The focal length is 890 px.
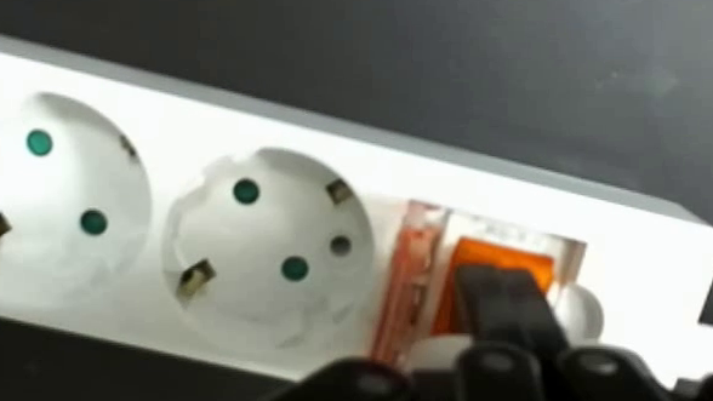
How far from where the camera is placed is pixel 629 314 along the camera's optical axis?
0.170 metres

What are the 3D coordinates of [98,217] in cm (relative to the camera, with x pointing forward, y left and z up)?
(17.8, 5.2, -0.3)

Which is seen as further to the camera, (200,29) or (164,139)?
(200,29)

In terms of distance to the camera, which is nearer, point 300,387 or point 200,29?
point 300,387

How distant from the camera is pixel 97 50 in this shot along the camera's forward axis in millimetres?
194

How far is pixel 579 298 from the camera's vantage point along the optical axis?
17.3 cm

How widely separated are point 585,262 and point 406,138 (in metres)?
0.049

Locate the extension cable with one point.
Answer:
[158, 152]

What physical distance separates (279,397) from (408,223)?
0.181 ft

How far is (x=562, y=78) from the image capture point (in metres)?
0.202

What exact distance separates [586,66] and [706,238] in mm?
52

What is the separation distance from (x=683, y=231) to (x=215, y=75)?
0.336 ft

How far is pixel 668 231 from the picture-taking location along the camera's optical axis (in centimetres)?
16.8

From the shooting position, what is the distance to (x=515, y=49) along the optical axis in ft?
0.655

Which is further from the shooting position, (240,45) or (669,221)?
(240,45)

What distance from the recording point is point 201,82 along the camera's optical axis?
0.197 metres

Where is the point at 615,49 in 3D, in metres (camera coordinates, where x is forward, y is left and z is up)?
(0.201, -0.058, 0.034)

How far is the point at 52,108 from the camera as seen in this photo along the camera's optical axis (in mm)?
166
